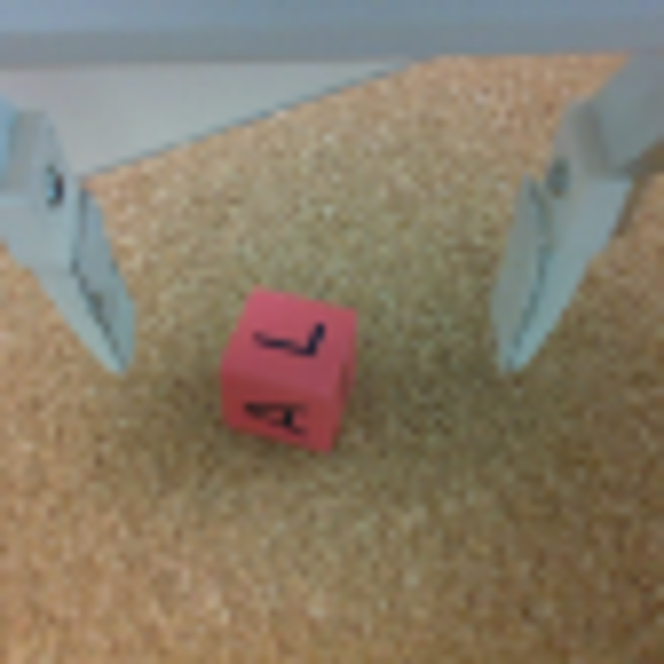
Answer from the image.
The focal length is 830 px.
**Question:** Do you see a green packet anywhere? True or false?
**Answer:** false

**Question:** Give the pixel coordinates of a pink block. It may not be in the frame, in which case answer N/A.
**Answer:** (288, 375)

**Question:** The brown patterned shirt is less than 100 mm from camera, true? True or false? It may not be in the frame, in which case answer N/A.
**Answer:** N/A

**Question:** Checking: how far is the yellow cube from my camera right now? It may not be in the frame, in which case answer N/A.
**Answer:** N/A

